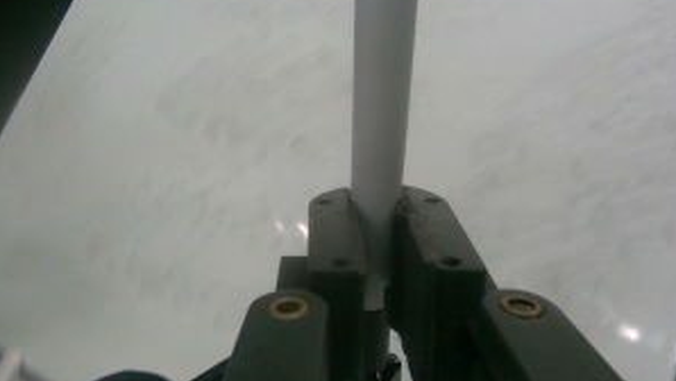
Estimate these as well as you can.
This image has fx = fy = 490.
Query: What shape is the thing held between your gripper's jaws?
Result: A long, straight cylinder.
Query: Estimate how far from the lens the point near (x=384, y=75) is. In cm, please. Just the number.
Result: 8.8
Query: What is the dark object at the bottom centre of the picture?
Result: It is your own gripper, with its two dark jaws.
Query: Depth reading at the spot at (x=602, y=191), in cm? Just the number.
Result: 18.1
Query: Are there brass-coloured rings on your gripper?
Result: Yes, one on each side.
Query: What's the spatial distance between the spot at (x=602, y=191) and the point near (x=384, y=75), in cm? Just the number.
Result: 13.0
